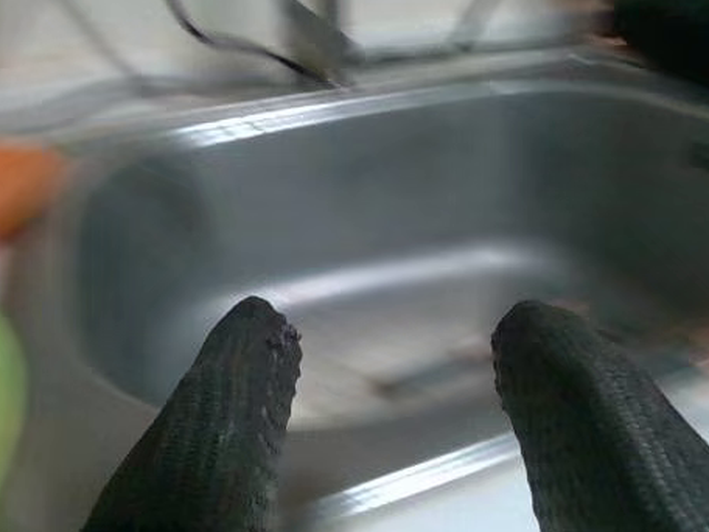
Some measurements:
Quick one: depth of the spot at pixel (397,109), in m? Roughly is fine. Digits only.
Answer: 0.54
closer one? the spot at pixel (562,437) / the spot at pixel (705,159)
Answer: spot at pixel (562,437)
How far do you reckon the spot at pixel (70,304) is from the spot at pixel (87,215), in m? Roughly is fine. Digits only.
Answer: 0.12
The spot at pixel (398,307) — depth, in m? Roughly is fine. Digits only.
Answer: 0.57
camera distance: the spot at pixel (70,304) less than the spot at pixel (53,41)?
Answer: yes
How far does the camera sit from the spot at pixel (87,215), in m? Roughly is fine. Digits only.
Answer: 0.38
